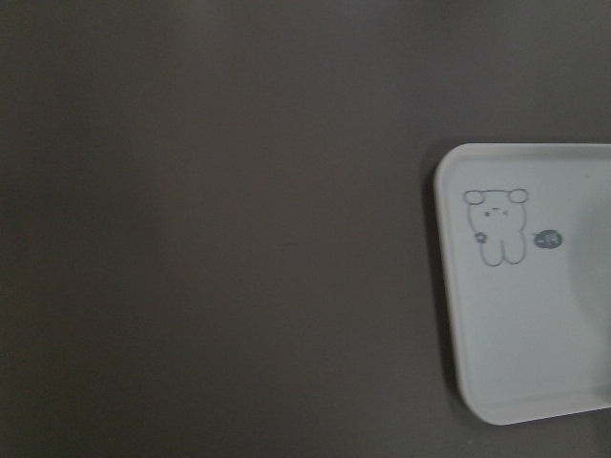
Q: Let me know how far beyond the spot at x=164, y=300 the spot at x=543, y=433 sits along the viewing direction. No need to be exact.
A: 5 cm
Q: How much farther off is the spot at x=378, y=202 than the spot at x=79, y=233? No need to be exact.
A: 5 cm
Q: Depth to the spot at x=356, y=226, please. No need to be exact.
A: 34 cm
Q: So how far away from us is the spot at x=193, y=34 in this picture? No need to be exact.
A: 32 cm
Q: Depth estimate for the spot at x=316, y=64, please. No need to be exact.
A: 34 cm
